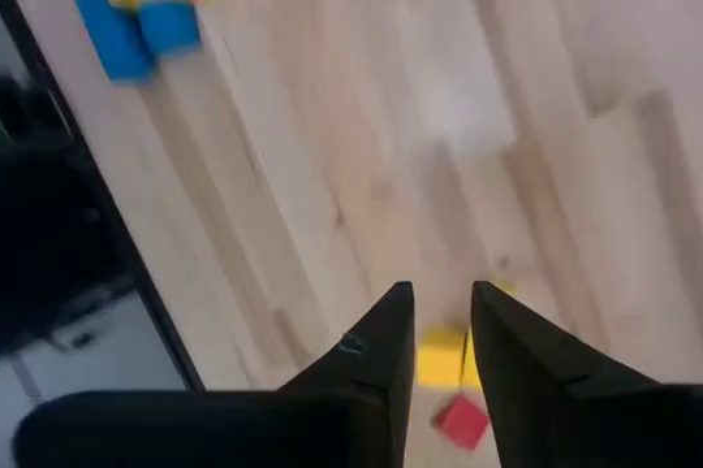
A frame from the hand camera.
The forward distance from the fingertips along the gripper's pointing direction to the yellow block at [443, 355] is 5.4 inches.
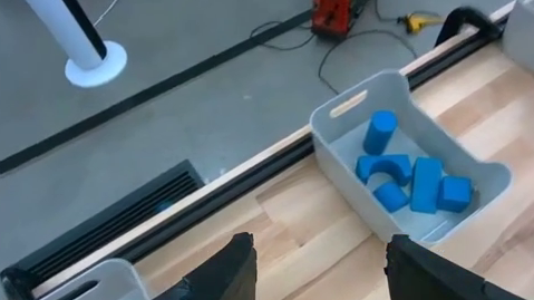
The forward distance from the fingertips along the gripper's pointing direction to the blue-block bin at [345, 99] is 13.6 inches.
